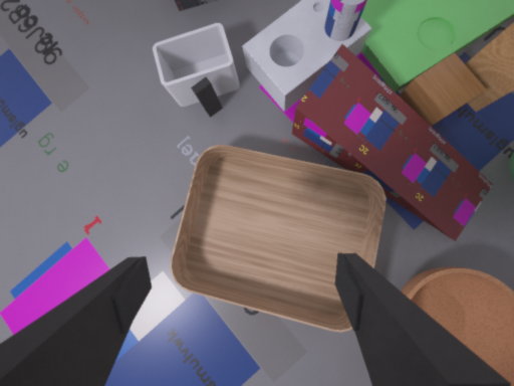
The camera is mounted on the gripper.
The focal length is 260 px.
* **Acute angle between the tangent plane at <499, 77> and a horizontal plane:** 90°
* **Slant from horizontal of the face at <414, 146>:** 18°
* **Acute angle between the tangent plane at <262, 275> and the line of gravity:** 90°
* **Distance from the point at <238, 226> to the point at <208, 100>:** 123 millimeters
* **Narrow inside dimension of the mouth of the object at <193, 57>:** 38 millimeters
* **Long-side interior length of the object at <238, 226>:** 162 millimeters
